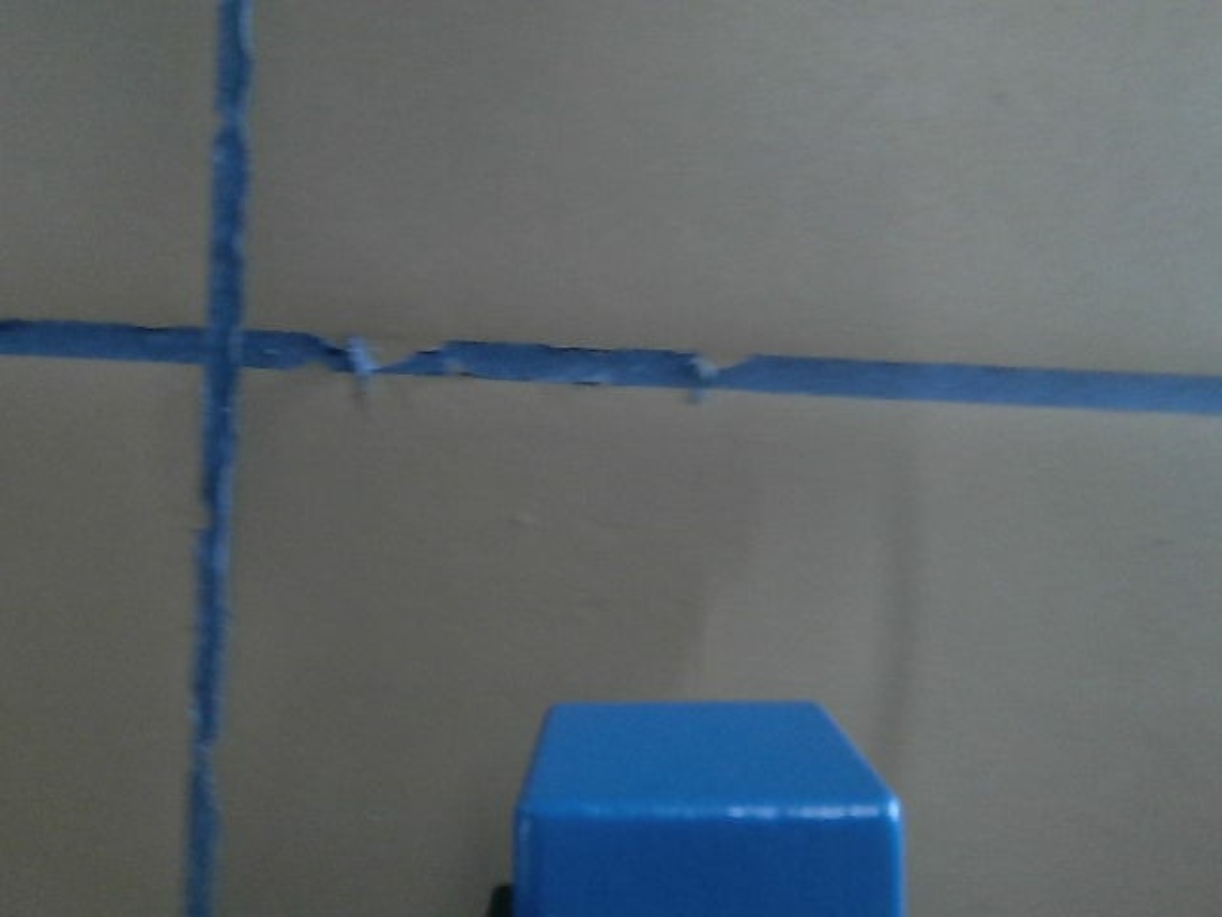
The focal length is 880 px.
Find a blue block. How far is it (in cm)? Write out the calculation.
Location: (659, 810)
Opposite edges: (518, 810), (900, 810)
Size in pixels = 900 − 518 = 382 px
True size ≈ 5.7 cm
Distance from the camera = focal length × true size / size in pixels = 880 × 5.7 / 382 = 13.1 cm
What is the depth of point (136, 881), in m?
0.23
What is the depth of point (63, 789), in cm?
23.6
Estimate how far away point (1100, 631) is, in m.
0.23
